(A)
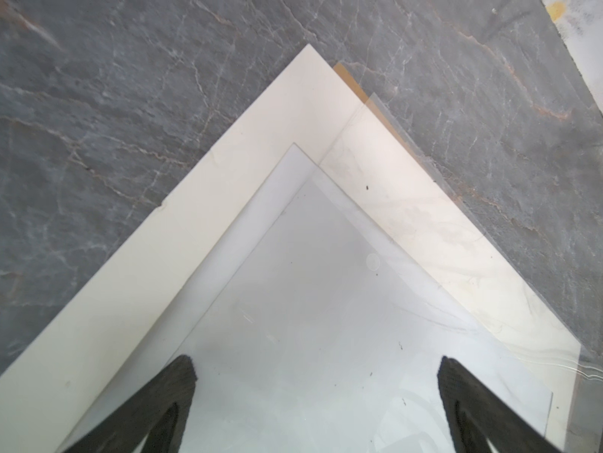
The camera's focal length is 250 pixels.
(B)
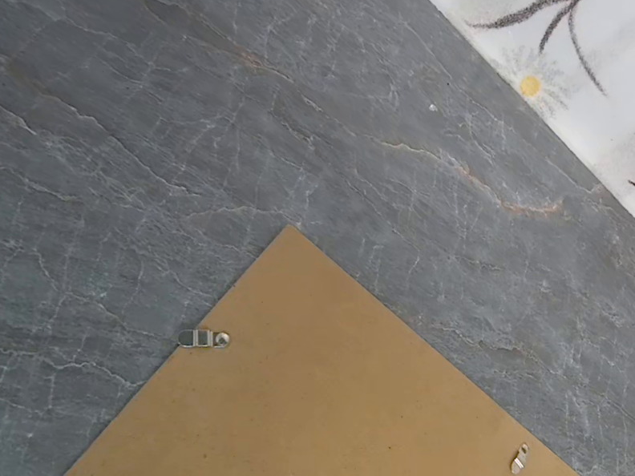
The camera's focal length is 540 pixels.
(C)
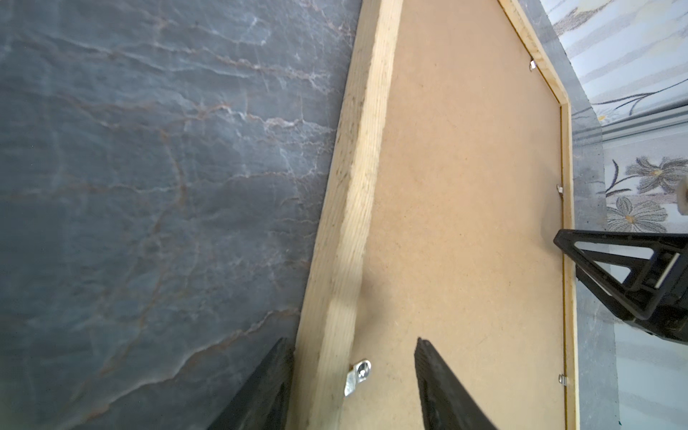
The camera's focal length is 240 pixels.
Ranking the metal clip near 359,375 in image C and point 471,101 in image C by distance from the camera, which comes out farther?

That would be point 471,101 in image C.

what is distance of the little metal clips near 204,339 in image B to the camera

I'd estimate 0.289 m.

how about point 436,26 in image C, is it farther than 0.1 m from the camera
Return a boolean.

True

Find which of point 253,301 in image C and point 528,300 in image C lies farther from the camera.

That's point 528,300 in image C.

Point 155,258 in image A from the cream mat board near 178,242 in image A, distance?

Approximately 0.010 m.

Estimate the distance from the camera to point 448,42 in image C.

Somewhere near 0.172 m.

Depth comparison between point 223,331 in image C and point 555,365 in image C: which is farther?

It's point 555,365 in image C.

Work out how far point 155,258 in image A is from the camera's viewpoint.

Roughly 0.103 m.

